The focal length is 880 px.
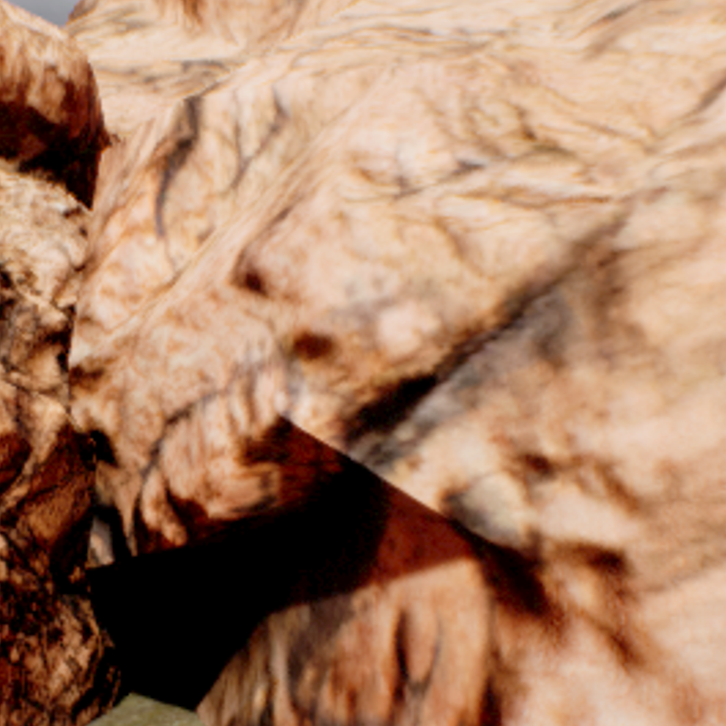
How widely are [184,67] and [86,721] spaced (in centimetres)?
1817

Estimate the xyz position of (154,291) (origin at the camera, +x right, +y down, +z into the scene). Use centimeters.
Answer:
(-257, -85, 1060)

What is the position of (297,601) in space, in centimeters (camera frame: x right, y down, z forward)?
(-75, 265, 954)

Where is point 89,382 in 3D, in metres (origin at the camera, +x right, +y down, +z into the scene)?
(-3.52, 0.24, 10.85)

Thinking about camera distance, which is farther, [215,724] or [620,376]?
[215,724]

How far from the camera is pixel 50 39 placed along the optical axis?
12908 mm

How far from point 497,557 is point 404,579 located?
51.7 inches

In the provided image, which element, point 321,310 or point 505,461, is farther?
point 321,310

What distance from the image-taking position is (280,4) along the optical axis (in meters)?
29.9

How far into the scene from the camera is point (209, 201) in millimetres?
10588

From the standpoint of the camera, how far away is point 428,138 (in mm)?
8899

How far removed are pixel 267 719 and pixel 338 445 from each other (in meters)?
3.94

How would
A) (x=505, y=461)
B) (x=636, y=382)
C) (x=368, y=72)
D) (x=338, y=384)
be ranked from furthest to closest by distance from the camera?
(x=368, y=72) → (x=338, y=384) → (x=505, y=461) → (x=636, y=382)

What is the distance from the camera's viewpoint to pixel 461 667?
6.56 meters

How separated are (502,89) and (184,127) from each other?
368cm

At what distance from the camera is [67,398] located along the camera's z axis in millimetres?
11484

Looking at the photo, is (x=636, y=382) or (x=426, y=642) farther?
(x=426, y=642)

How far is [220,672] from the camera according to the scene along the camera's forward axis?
11317 mm

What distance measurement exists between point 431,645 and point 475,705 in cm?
75

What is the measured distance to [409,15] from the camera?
44.1 feet

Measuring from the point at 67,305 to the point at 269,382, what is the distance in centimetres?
456

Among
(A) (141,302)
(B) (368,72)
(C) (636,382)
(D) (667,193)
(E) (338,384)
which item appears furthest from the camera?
(A) (141,302)

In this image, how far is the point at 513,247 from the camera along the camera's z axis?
23.9ft
